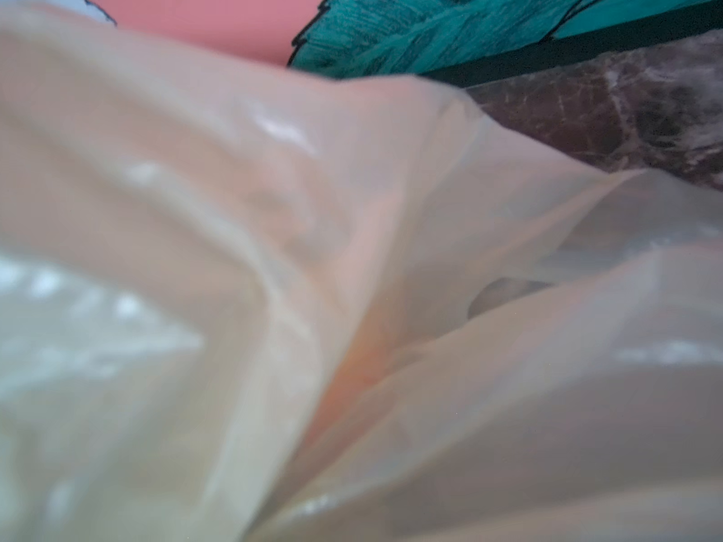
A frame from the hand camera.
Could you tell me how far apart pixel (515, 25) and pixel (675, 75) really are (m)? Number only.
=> 0.075
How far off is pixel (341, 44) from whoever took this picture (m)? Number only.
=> 0.177
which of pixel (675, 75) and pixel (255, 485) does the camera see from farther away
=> pixel (675, 75)
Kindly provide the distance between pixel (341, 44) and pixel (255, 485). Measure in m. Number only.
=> 0.208
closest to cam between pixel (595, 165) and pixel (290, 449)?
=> pixel (290, 449)
